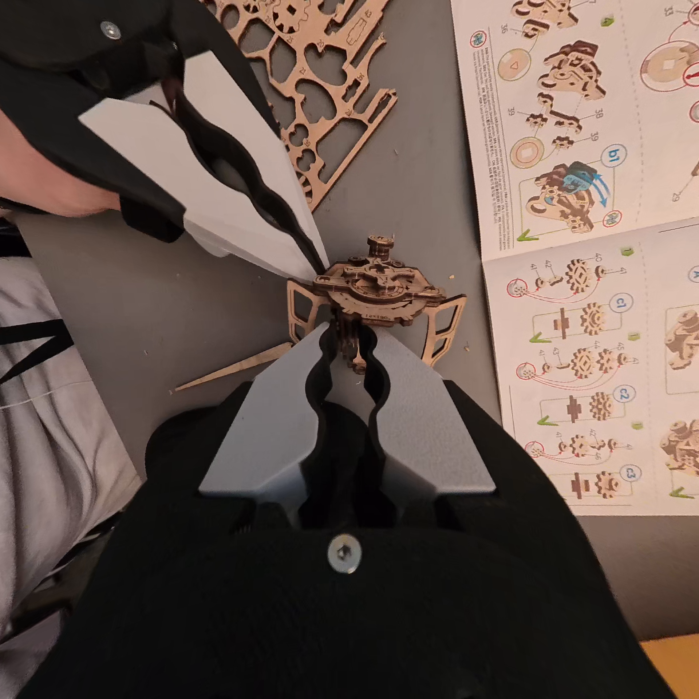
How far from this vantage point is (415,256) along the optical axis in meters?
0.173

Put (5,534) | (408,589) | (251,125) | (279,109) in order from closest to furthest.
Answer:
(408,589) → (251,125) → (279,109) → (5,534)

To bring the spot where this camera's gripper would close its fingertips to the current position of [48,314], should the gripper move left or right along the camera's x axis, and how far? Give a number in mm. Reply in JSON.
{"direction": "left", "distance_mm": 268}

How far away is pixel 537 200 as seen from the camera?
0.148 m

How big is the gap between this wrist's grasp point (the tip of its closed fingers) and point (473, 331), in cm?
7.6

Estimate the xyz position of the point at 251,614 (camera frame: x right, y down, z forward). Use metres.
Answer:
(-0.014, 0.039, 0.043)

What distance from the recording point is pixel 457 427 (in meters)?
0.079

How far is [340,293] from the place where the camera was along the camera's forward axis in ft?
0.396

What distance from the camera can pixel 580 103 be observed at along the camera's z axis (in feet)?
0.459

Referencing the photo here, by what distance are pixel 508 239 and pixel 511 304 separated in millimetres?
35

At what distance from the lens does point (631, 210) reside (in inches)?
5.57

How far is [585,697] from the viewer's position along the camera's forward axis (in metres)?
0.037

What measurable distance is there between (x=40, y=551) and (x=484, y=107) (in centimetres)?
42.1

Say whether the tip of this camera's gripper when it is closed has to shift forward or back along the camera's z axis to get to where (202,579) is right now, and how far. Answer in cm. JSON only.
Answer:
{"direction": "back", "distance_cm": 10.6}

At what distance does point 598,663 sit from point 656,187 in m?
0.187

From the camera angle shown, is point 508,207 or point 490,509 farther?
point 508,207

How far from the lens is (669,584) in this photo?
16.3 cm

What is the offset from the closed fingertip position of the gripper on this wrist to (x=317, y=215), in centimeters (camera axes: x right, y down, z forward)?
(-1.9, -7.0, 3.0)

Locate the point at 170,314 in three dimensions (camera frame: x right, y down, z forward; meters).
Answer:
(-0.134, -0.027, 0.220)

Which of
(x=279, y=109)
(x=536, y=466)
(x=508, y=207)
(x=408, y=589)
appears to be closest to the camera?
(x=408, y=589)

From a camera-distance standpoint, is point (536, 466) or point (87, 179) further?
point (87, 179)

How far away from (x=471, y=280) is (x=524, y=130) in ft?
0.247

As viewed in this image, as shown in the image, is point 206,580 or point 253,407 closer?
point 206,580

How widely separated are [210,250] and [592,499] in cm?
25.7

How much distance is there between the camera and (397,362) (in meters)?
0.104

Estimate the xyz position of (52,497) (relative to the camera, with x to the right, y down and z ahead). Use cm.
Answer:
(-23.5, 11.7, 23.2)

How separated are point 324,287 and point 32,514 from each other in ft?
0.950
